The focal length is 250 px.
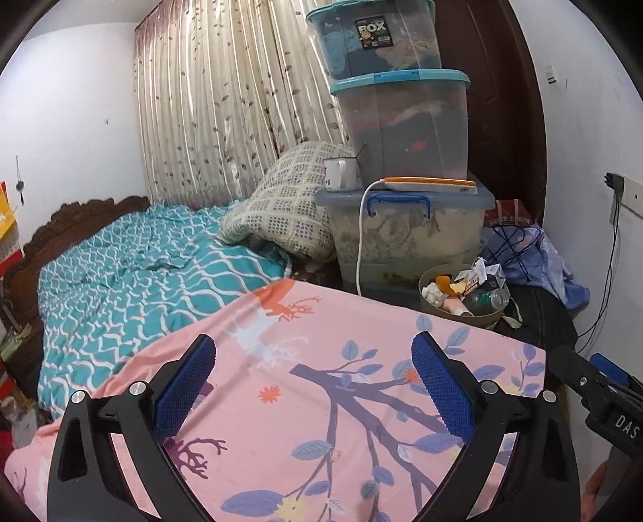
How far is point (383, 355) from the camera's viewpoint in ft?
1.14

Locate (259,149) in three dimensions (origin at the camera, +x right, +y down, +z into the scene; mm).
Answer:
(-337, -716, 1331)

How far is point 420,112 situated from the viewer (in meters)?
0.46

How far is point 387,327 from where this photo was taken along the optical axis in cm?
40.2

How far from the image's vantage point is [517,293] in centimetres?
62.5

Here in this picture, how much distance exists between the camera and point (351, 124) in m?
0.55

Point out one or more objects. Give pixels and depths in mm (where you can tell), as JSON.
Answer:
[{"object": "pink floral blanket", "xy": [321, 361], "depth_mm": 362}, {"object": "white cable", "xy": [361, 233]}, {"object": "beige waste basket", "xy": [455, 314], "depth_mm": 412}, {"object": "pillow", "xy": [285, 209], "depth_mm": 715}, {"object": "teal quilt", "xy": [132, 277], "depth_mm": 888}]

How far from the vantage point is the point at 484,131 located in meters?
0.99

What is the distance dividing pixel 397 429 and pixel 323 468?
3.79 inches

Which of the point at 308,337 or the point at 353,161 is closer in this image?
the point at 308,337

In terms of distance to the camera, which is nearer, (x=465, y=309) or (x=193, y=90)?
(x=465, y=309)

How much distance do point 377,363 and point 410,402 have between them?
0.09 metres

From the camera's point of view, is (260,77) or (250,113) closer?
(260,77)

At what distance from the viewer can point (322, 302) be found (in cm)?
51.7

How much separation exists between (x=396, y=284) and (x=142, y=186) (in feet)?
7.97

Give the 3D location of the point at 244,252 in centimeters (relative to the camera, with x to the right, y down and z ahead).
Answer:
(-23.4, -5.5, 79.9)

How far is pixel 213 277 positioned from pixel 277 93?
1089 millimetres

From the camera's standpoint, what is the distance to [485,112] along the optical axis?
0.94m
